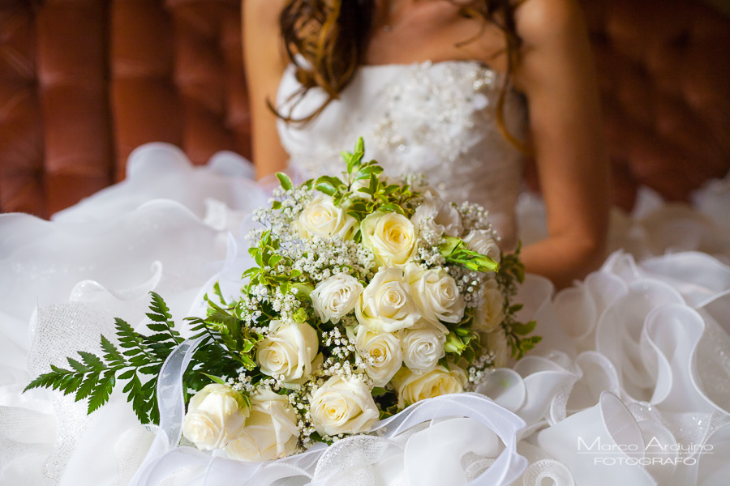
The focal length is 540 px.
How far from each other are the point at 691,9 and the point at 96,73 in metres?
1.97

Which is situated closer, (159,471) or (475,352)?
(159,471)

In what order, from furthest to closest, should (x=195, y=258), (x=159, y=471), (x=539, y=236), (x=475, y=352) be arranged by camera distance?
1. (x=539, y=236)
2. (x=195, y=258)
3. (x=475, y=352)
4. (x=159, y=471)

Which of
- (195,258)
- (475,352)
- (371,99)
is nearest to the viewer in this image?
(475,352)

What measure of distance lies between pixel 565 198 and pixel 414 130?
0.37 meters

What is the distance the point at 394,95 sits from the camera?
1188 mm

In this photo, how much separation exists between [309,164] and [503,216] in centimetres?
47

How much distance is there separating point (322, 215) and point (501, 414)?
31 cm

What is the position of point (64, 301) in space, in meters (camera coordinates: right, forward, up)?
(-0.43, 0.78, -0.08)

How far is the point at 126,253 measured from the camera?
87 centimetres

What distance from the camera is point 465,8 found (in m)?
1.21

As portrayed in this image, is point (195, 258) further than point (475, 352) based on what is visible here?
Yes

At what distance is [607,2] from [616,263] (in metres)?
1.28

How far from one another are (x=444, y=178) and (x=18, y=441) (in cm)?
89

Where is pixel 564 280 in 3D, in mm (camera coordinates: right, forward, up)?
(420, 1146, -79)

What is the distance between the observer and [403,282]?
61cm

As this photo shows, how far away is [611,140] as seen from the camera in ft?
6.35

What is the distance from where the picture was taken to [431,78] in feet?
3.83

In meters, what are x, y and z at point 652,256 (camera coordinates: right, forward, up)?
(0.74, 1.39, -0.03)

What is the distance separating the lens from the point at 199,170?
133 cm

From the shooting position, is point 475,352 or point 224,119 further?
point 224,119

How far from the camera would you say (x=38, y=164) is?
1627 millimetres

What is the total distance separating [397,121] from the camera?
118cm
